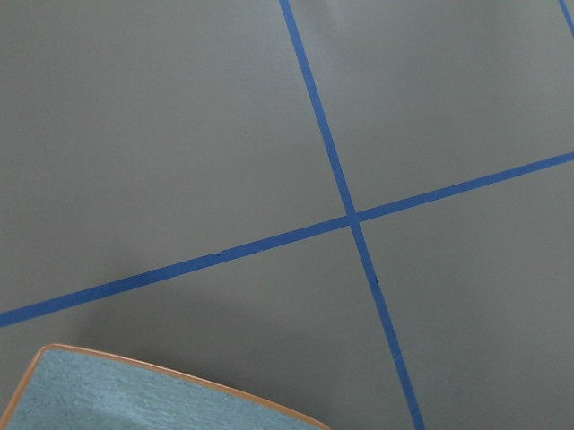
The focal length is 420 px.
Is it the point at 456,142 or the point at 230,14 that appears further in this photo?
the point at 456,142

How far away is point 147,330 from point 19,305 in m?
0.096

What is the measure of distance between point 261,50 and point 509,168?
30.7cm

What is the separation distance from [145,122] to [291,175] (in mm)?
139

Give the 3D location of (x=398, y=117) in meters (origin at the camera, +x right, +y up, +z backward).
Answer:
(0.119, 0.105, -0.442)

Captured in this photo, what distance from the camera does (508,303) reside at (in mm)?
442

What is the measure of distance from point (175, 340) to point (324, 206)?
179 mm

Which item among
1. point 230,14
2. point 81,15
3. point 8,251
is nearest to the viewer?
point 8,251

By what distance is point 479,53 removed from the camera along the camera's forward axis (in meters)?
0.492

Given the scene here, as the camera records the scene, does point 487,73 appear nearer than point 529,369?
No

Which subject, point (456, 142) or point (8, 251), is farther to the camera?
point (456, 142)

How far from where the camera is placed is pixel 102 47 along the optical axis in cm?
36.4

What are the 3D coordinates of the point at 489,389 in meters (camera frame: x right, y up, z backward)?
(0.203, -0.174, -0.417)

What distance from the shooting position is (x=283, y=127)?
401 mm

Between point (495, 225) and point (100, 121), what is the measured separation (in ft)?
1.343

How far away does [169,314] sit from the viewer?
0.342 metres

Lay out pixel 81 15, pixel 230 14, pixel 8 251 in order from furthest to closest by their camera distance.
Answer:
pixel 230 14
pixel 81 15
pixel 8 251

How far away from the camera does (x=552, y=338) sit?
45.1 cm

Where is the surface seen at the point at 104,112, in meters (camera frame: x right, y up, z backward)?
(-0.156, 0.089, -0.355)

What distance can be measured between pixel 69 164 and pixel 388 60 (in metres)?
0.334

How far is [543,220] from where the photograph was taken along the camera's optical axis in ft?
1.561

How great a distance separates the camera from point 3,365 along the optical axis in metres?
0.302

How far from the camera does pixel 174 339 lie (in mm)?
340
